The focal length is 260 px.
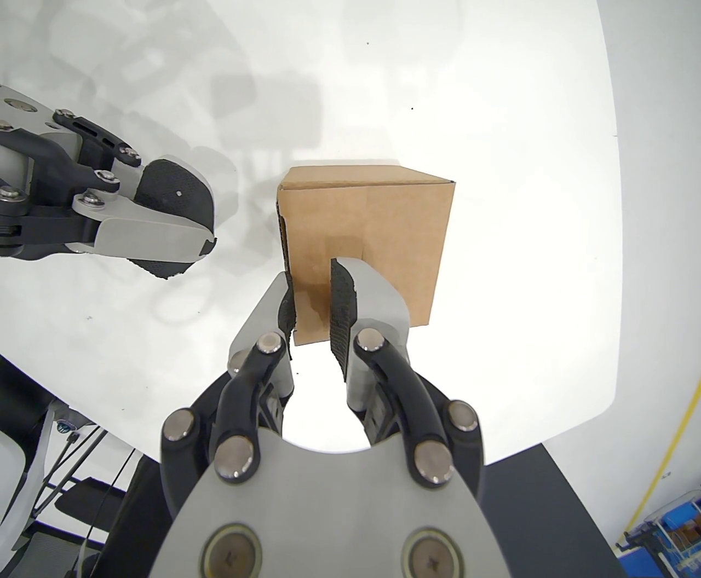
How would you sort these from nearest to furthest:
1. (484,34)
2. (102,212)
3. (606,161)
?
(102,212)
(484,34)
(606,161)

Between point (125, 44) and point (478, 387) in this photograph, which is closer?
point (125, 44)

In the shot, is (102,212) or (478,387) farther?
(478,387)

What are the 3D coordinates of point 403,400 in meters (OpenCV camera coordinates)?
(0.017, 0.033, 0.069)

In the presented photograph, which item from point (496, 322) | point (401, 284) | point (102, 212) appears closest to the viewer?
point (102, 212)

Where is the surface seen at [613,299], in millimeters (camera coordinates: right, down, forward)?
(298, 24, 265)

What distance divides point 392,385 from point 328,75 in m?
0.183

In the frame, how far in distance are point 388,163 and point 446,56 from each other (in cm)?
7.5

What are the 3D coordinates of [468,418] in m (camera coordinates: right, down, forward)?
(0.035, 0.038, 0.069)

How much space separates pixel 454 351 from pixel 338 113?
25.0 cm

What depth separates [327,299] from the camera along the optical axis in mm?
133

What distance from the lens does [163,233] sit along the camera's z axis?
11.4 centimetres

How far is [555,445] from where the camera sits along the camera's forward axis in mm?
1541

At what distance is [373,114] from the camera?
174 millimetres

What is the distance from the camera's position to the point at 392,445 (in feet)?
0.202

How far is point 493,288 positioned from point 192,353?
296 millimetres

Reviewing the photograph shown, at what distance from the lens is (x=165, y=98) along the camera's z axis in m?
0.158

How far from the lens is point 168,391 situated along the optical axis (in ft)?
0.893

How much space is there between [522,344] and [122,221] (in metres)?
0.356

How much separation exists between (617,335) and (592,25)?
0.324 meters

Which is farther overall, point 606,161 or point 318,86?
point 606,161

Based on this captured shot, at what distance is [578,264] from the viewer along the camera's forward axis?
0.243 meters

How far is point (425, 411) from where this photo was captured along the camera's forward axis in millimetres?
66
